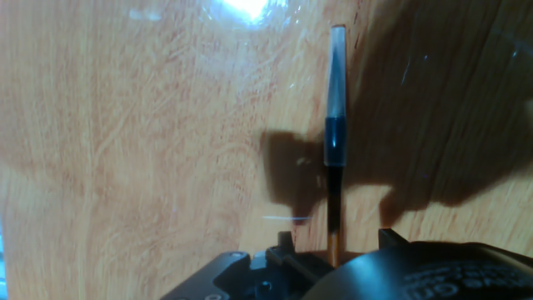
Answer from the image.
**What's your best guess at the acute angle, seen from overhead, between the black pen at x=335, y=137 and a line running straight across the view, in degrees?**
86

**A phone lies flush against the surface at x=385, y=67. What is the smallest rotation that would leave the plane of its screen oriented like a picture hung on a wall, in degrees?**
90

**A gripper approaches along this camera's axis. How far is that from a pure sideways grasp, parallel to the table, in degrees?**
64

